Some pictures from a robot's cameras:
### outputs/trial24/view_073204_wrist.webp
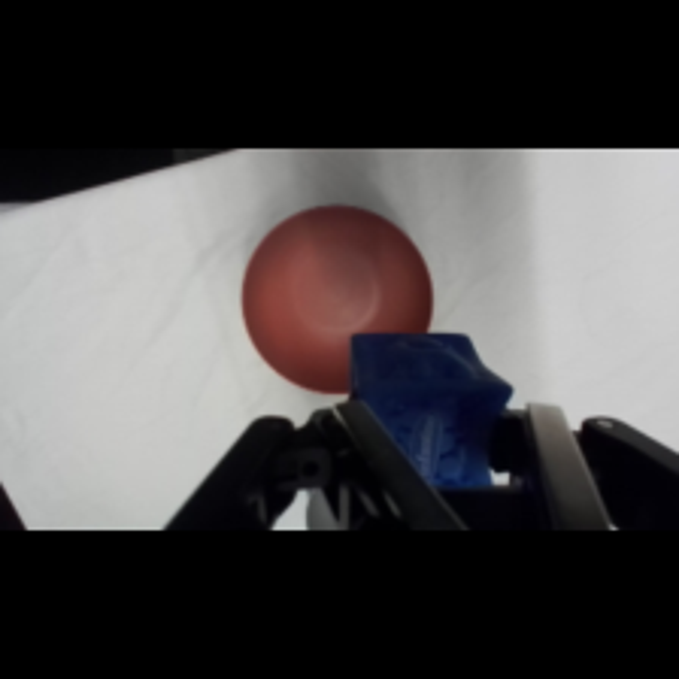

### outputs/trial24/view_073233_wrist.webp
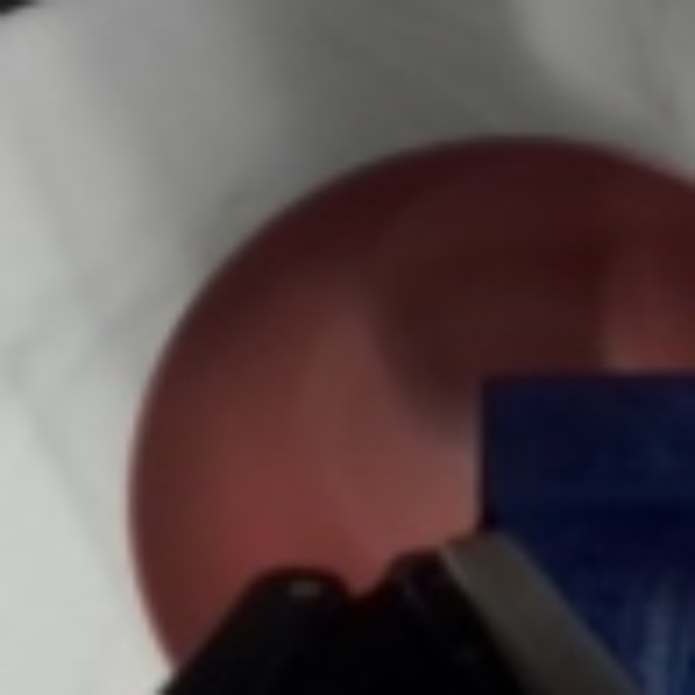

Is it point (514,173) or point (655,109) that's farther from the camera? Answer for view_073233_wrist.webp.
Point (655,109).
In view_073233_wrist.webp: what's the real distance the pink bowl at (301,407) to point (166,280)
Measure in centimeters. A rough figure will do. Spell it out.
Five centimetres.
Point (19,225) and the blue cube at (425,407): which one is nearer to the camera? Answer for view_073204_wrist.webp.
The blue cube at (425,407).
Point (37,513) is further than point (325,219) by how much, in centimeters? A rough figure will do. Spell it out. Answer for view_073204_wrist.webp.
Thirteen centimetres.
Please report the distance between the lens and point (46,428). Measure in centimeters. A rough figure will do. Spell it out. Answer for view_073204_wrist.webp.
Forty-three centimetres.
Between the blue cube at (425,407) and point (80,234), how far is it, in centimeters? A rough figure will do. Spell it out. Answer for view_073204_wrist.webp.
Forty centimetres.
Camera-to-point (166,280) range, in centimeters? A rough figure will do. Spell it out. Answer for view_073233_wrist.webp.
Twenty-five centimetres.
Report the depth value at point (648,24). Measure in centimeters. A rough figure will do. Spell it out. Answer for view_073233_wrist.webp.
Twenty-two centimetres.
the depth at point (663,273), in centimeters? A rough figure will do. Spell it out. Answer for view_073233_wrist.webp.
Twenty-two centimetres.
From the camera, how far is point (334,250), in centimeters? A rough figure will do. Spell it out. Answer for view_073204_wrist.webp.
Thirty-seven centimetres.
